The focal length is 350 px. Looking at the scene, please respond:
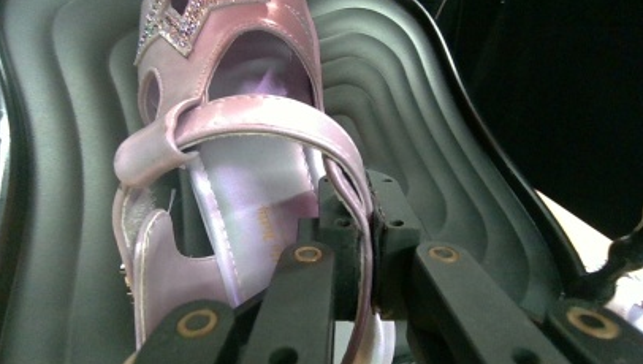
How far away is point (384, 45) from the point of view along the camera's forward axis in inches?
9.87

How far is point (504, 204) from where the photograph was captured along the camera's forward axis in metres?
0.214

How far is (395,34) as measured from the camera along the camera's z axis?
10.16 inches

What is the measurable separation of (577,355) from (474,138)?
0.659ft

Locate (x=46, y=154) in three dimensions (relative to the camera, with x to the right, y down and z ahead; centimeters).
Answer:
(-12.1, -1.2, 14.9)

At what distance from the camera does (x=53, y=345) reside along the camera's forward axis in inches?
4.90

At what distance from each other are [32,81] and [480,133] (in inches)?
9.90

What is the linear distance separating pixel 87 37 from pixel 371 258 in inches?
7.30

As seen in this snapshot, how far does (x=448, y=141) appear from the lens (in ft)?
0.763

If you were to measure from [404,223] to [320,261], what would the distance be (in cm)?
2.4

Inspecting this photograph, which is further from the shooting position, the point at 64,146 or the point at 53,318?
the point at 64,146

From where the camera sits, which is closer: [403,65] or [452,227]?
[452,227]

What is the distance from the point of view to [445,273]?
2.65 inches

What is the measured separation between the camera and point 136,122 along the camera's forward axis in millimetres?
171

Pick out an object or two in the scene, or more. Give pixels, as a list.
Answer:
- pink glittery sandal [246,173]

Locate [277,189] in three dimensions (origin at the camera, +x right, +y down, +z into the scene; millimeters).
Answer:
(-18, 3, 139)

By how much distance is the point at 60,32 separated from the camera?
170mm

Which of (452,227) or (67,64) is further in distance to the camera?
(452,227)
